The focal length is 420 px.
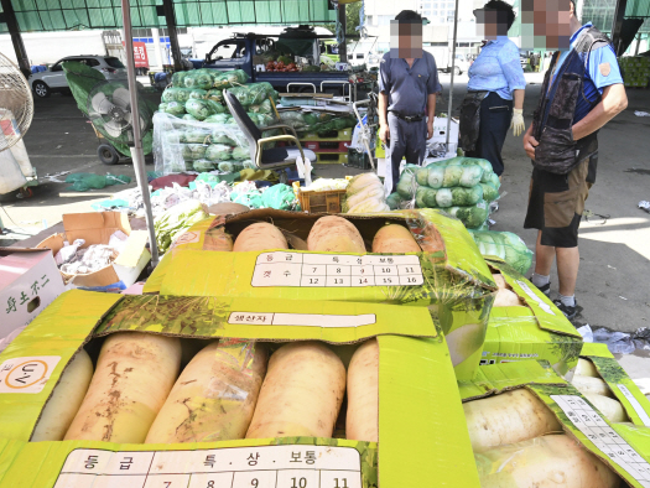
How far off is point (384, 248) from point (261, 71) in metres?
9.28

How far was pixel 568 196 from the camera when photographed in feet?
9.16

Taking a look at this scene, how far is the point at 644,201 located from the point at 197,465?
632 centimetres

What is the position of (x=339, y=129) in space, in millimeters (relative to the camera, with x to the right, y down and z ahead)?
(265, -2009, 7353)

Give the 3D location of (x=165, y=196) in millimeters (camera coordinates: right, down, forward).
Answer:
(-1718, -511, 4508)

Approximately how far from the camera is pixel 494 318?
169 cm

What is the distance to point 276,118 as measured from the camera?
6.86 m

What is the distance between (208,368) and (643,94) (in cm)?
1972

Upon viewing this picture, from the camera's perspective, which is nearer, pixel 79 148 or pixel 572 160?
pixel 572 160

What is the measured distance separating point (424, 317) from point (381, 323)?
0.13 m

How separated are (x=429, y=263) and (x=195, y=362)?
757 millimetres

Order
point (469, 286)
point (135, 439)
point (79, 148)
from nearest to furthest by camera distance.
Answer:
point (135, 439) < point (469, 286) < point (79, 148)

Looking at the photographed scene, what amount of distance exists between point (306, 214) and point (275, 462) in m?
1.18

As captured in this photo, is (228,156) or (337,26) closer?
(228,156)

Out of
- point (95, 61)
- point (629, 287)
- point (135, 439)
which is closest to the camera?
point (135, 439)

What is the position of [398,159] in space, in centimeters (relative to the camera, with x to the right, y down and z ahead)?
(82, -95, 468)

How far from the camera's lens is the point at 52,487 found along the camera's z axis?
0.72 metres

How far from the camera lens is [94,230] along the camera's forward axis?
131 inches

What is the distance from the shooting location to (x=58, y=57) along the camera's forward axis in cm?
2909

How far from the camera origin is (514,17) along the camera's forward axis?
14.4 feet

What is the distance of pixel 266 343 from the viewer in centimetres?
121

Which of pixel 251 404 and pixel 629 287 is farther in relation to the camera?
pixel 629 287

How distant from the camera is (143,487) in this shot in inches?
29.0
